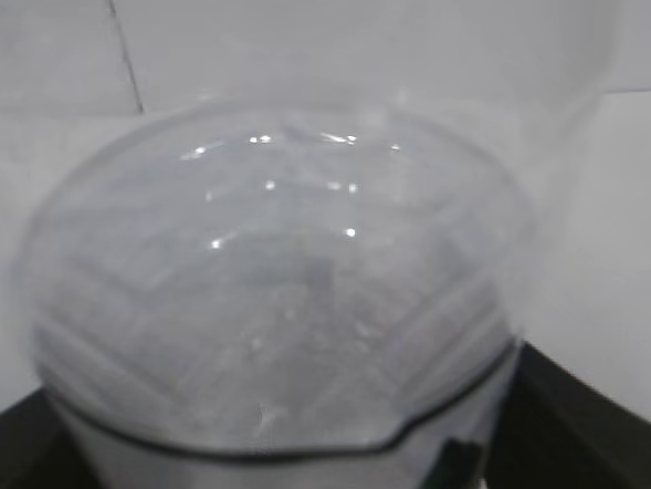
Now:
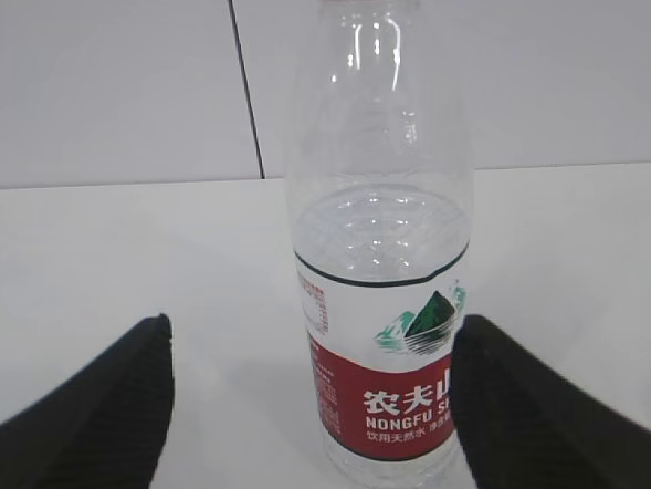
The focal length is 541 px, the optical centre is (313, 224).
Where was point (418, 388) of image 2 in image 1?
out of view
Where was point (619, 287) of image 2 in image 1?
[614, 278]
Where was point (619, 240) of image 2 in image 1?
[603, 209]
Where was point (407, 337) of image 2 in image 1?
out of view
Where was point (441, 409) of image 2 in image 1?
out of view
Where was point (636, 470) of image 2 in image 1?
on the gripper
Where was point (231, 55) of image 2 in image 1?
out of view
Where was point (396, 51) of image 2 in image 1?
out of view
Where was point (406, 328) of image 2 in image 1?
out of view
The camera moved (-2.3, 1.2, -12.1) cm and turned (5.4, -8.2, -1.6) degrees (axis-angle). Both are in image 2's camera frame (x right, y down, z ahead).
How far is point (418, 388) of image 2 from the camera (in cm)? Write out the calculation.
In image 1: out of view, so can't triangulate
Estimated depth ≈ 20.2 cm
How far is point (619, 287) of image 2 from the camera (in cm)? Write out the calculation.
In image 1: (614, 278)
Lens distortion: small
Corrected for the turn = (614, 278) rotated by (-5.4, 8.2, 1.6) degrees = (728, 349)
Parallax in x = 728 − 619 = 109 px
Pixels from centre = 728 − 313 = 415 px
Depth = (focal length × move right − pixels from centre × move ahead) ÷ parallax = (541 × (-2.3) − 415 × (-12.1)) ÷ 109 = (-1244.3 − (-5021.5)) ÷ 109 = 3777.2 ÷ 109 = 34.7 cm
